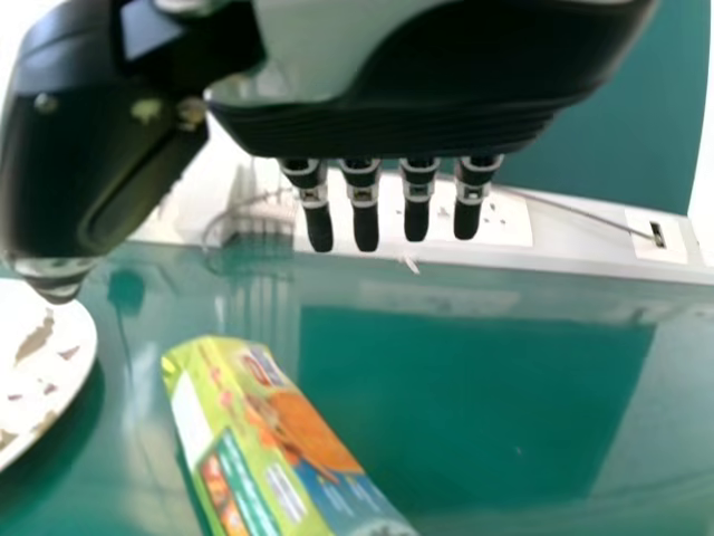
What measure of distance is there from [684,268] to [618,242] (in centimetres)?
11.8

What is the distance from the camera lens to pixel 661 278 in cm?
52.0

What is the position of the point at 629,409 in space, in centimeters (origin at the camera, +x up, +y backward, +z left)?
(-8.8, -21.6, -14.4)

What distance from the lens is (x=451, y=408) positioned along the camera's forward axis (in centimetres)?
21.7

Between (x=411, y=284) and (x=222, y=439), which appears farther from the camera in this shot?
(x=411, y=284)

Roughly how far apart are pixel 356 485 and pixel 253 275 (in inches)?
12.63

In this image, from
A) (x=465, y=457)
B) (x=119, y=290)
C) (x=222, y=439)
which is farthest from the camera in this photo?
(x=119, y=290)

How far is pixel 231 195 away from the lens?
19.63 inches

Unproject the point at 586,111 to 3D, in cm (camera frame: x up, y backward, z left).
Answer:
(21.6, -53.5, -28.3)

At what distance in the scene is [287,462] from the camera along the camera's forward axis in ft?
0.344

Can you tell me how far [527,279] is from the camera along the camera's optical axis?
0.464 metres

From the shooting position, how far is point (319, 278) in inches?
15.93

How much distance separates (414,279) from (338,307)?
0.114m

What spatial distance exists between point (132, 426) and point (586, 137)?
0.612 meters

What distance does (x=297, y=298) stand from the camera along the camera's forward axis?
35.4 cm

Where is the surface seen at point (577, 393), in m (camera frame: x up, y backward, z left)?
(-0.080, -0.233, -0.115)

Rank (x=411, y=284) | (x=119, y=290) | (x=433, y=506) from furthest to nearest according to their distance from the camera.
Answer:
(x=411, y=284) > (x=119, y=290) > (x=433, y=506)

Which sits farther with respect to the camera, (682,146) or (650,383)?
(682,146)

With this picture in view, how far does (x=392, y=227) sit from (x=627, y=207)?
14.40 inches

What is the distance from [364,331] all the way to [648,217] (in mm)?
496

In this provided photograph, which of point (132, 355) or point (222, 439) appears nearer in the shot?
point (222, 439)

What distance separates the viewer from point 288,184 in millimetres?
553

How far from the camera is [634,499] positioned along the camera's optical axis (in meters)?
0.148
